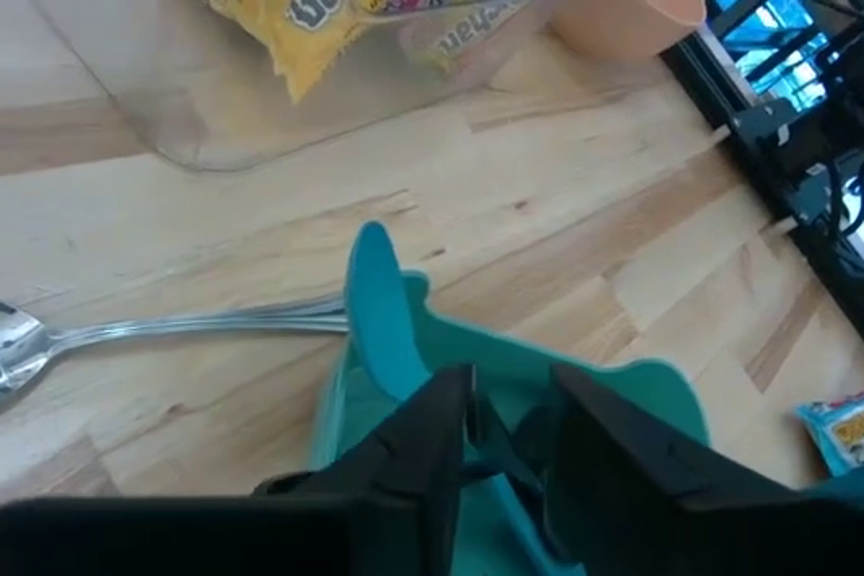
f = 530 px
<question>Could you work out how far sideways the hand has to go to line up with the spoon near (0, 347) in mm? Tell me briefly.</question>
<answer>I'd say 138 millimeters to the left.</answer>
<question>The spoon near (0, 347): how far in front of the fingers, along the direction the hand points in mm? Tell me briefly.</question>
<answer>33 millimeters or so.</answer>
